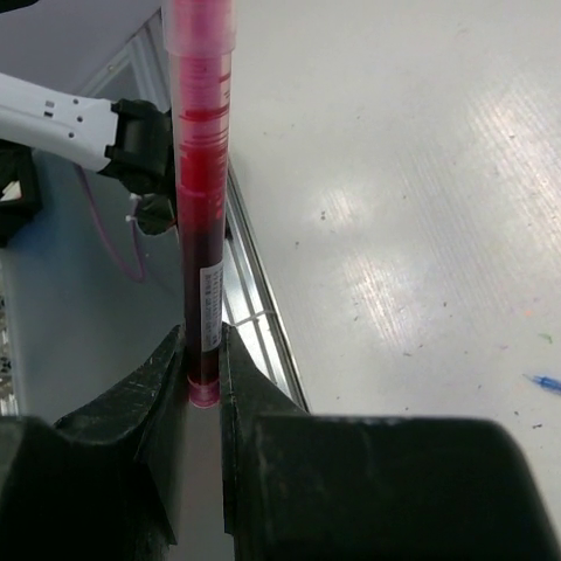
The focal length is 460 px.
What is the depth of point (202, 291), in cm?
10.7
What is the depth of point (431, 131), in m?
0.43
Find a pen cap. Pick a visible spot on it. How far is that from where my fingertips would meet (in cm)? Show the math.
Where the fingertips would meet: at (204, 335), depth ≈ 14.9 cm
Pen cap: at (198, 26), depth ≈ 6.7 cm
Ahead = object depth − fingertip depth = 6.7 − 14.9 = -8.2 cm
Right of the fingertips ≈ 0.2 cm
Down from the fingertips ≈ -5.6 cm
Total distance = √(ahead² + right² + down²) = √((-8.2)² + 0.2² + (-5.6)²) = 9.9 cm
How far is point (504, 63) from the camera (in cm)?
40.2
